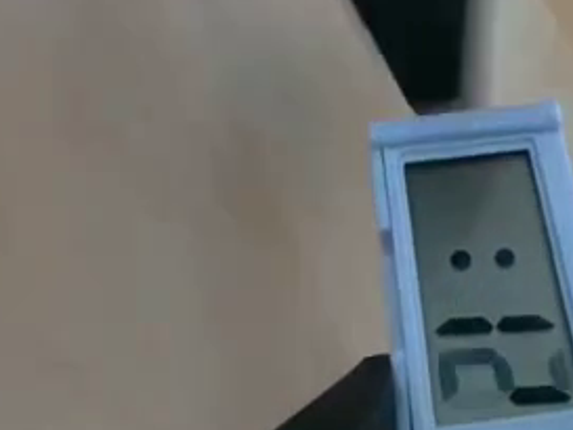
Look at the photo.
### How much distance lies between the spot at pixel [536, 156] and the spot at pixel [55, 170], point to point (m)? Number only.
0.104

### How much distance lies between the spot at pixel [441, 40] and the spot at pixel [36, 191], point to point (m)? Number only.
0.090

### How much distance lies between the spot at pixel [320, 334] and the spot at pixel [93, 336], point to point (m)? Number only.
0.048

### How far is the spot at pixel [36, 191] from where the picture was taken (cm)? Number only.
15.7

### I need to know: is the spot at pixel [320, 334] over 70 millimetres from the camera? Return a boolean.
True

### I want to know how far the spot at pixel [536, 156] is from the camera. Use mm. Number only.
105

